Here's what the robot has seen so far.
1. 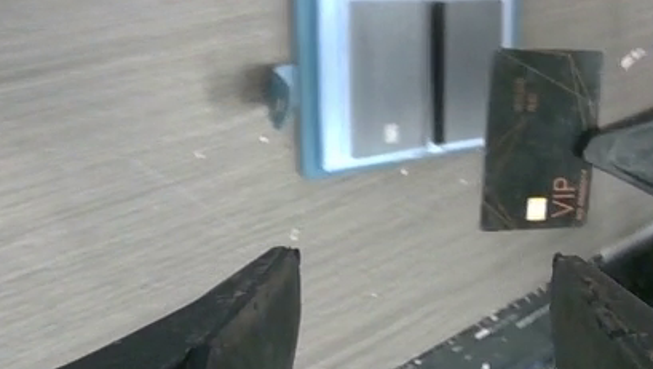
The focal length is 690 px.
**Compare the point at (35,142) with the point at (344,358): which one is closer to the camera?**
the point at (35,142)

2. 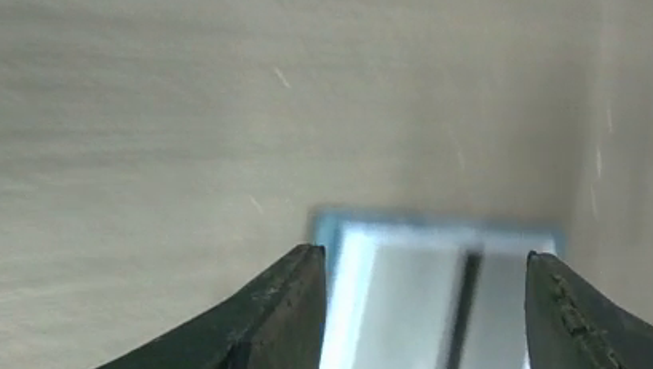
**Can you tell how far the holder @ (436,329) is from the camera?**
33.6 cm

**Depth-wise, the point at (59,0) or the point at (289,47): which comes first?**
the point at (59,0)

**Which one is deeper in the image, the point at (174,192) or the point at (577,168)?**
the point at (577,168)

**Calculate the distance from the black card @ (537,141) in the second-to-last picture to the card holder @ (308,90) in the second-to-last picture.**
12.5 cm

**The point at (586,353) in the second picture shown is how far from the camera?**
8.2 cm

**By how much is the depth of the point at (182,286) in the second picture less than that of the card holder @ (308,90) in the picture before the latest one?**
8.4 cm

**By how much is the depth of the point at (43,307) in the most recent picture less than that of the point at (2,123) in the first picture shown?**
4.7 cm

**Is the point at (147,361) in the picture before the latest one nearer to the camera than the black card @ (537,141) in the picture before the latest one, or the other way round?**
the point at (147,361) in the picture before the latest one

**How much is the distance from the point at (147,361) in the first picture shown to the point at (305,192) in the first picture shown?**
29.9 cm

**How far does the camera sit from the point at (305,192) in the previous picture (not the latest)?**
38.5 cm

